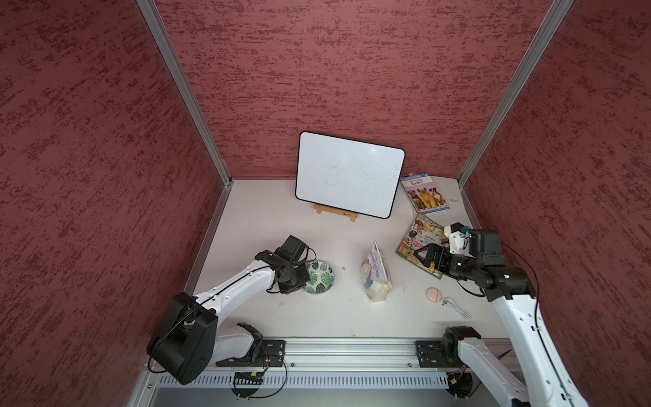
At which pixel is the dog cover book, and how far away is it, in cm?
(426, 198), 113.1 cm
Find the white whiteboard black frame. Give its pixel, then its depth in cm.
(359, 179), 97.5 cm
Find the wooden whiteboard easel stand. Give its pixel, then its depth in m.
(353, 217), 1.051 m
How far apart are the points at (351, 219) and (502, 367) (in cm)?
67.8
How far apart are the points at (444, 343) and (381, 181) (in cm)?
56.1
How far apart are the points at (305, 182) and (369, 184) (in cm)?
27.1
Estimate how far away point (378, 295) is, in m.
0.80
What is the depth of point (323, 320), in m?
0.82
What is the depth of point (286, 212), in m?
1.10
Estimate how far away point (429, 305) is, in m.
0.86
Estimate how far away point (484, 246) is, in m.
0.55
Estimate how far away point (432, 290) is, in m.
0.87
